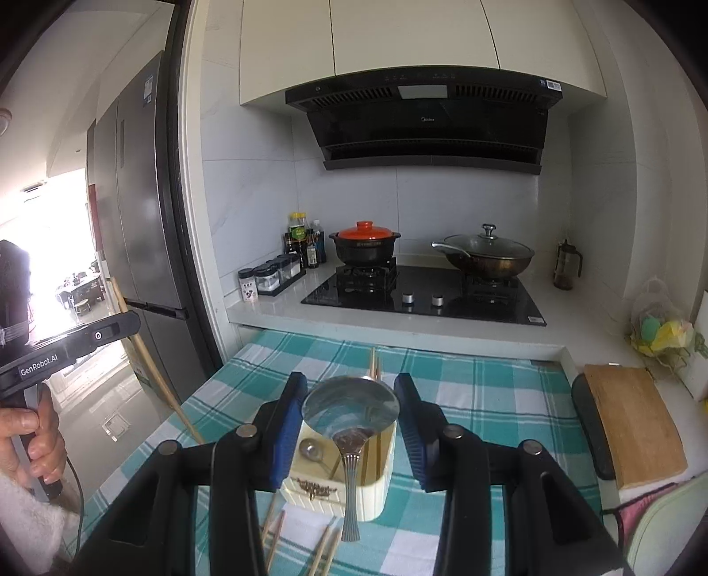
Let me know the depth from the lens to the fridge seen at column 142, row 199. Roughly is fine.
745 mm
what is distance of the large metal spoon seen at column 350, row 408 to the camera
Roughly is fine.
112 mm
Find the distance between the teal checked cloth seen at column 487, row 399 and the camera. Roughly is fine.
493 mm
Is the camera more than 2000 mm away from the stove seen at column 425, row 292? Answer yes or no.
No
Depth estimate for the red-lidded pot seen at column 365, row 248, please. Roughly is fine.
867 mm
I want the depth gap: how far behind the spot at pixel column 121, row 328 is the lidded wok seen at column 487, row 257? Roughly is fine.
529 mm
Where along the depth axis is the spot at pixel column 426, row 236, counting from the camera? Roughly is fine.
1106 mm
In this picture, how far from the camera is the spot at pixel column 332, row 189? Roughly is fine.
1154 mm
